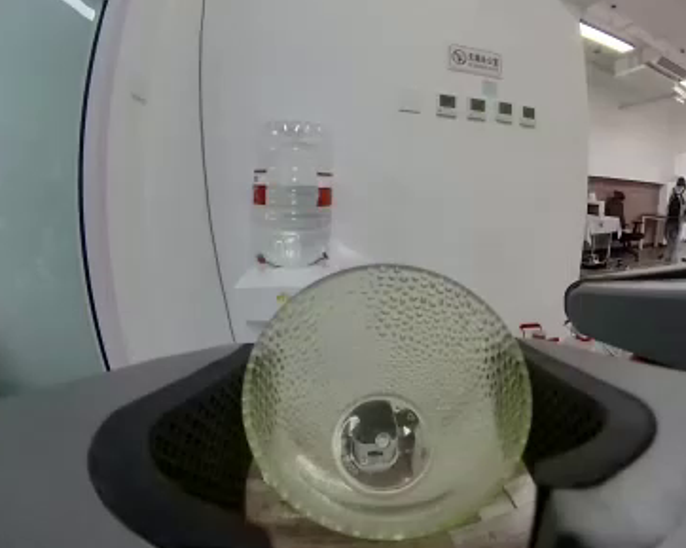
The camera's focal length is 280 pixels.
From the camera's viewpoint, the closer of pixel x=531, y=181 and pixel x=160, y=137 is pixel x=160, y=137.
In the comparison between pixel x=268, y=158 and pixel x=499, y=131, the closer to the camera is pixel x=268, y=158.
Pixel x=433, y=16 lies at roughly 32.5 in from the camera.
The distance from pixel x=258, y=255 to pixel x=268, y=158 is 12.0 in.
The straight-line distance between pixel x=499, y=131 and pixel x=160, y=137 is 54.2 in.
